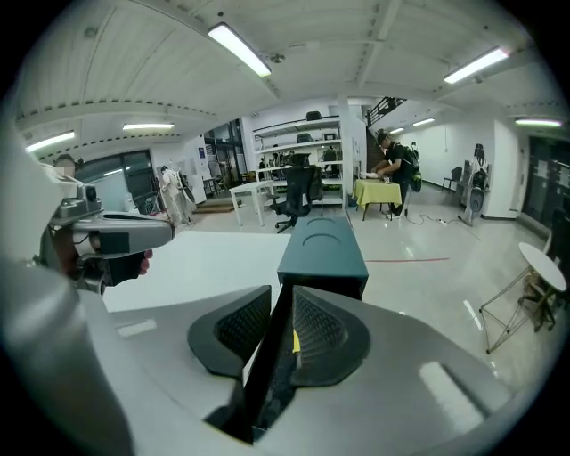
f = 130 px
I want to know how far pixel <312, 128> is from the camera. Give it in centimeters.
262.1

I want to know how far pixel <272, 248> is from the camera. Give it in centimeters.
39.6

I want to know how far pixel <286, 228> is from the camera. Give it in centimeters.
204.7

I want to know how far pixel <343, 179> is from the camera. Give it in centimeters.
268.2

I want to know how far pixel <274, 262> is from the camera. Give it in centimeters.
33.8

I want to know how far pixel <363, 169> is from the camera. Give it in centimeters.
421.4

